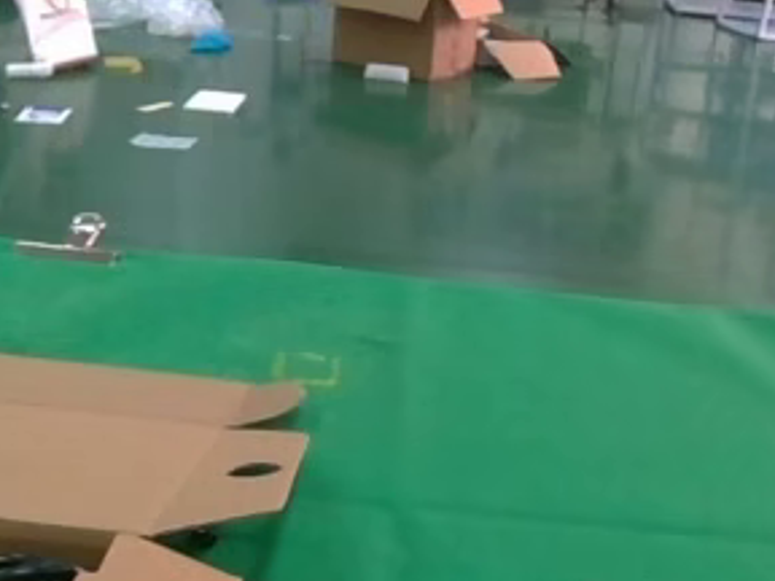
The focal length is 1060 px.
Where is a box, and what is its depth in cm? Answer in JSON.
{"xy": [415, 22], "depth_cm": 407.0}
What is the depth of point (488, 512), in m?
0.514
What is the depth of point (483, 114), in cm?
389.3
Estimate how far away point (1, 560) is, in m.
0.381
